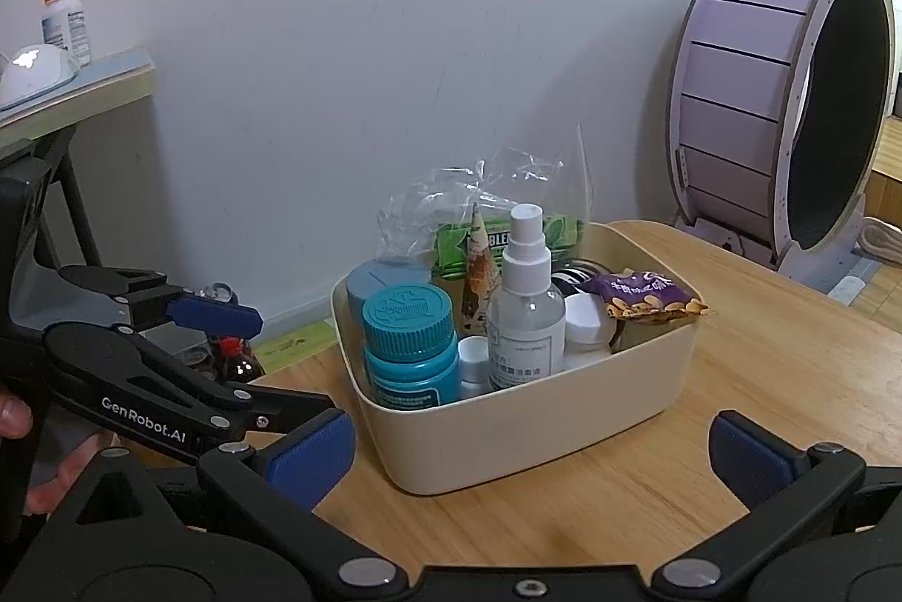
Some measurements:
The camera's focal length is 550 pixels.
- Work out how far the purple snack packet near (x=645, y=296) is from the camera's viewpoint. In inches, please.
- The estimated depth of the purple snack packet near (x=645, y=296) from the camera is 11.7 inches.
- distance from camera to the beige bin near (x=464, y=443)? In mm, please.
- The beige bin near (x=464, y=443) has a depth from the camera of 257 millimeters.
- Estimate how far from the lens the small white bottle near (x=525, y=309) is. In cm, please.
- From the lens, the small white bottle near (x=525, y=309) is about 25.9 centimeters away.
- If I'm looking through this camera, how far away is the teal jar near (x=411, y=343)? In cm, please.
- The teal jar near (x=411, y=343) lies at roughly 25.4 centimeters from the camera.
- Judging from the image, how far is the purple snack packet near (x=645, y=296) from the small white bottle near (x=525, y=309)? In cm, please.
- A string stretched from the purple snack packet near (x=645, y=296) to the small white bottle near (x=525, y=309) would measure 7.5 centimeters.
